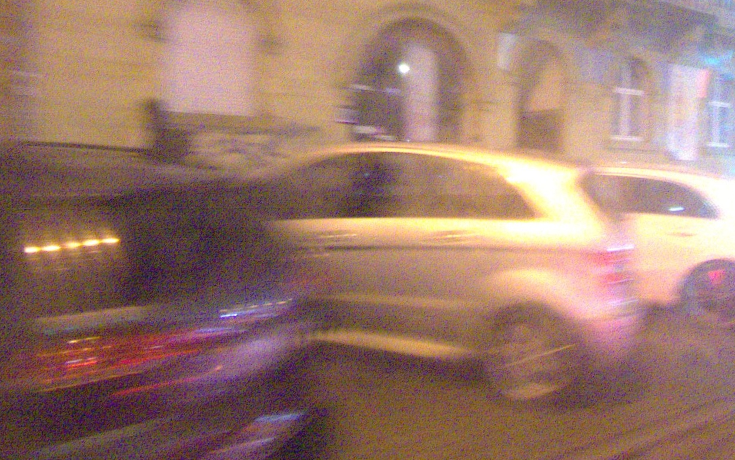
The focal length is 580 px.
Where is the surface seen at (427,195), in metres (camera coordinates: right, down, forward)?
(0.40, -0.22, 3.83)

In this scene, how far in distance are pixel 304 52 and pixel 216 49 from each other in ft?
4.26

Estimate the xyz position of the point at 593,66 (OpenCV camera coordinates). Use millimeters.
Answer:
(4751, -3289, 11713)

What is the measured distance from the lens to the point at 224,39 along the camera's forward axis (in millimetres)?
8612

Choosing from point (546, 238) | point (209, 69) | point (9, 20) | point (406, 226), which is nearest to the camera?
point (546, 238)

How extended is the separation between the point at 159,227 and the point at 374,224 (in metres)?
1.92

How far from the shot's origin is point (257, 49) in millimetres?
8852

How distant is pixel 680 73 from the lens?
1305 cm

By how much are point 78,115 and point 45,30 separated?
1068 mm

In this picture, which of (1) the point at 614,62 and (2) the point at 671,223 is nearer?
(2) the point at 671,223

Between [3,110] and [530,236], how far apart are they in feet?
21.9

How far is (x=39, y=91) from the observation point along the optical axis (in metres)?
7.54

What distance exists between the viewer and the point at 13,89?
7.36 m

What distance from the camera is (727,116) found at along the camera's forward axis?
48.9 feet

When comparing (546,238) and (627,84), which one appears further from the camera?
(627,84)

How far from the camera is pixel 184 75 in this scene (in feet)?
27.6

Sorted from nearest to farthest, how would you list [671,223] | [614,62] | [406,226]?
1. [406,226]
2. [671,223]
3. [614,62]

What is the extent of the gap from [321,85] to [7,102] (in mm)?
4110

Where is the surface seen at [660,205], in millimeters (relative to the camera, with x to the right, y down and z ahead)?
(2753, -220, 5293)

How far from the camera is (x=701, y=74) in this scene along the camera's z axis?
13525 millimetres

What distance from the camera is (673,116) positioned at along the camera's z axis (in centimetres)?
1315

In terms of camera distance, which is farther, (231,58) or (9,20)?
(231,58)

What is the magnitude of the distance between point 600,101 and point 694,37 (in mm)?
2776
